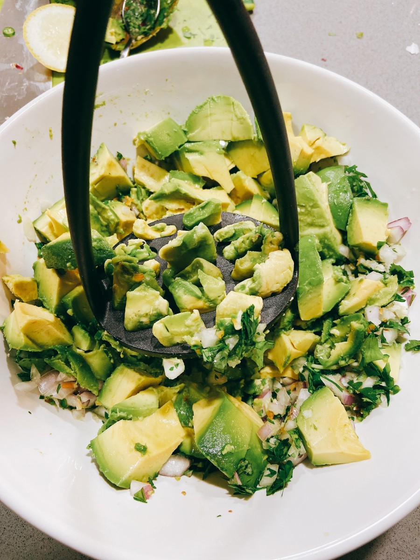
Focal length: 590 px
Compute the depth of the diced avocado chunk @ (227, 436) in camera coordinates.
[1] 27.0 cm
[2] 43.7 cm
Answer:
1
what depth is the lemon wedge at
[1] 40.9 cm
[2] 19.6 cm
Answer:
1
Depth-wise, which is further back, the spot at pixel (131, 437) or the spot at pixel (95, 51)?
[1] the spot at pixel (95, 51)
[2] the spot at pixel (131, 437)
Answer:
2
Guess how far the spot at pixel (127, 73) is from the lens.
[1] 113.9 cm
[2] 33.9 cm
[3] 62.2 cm
Answer:
2
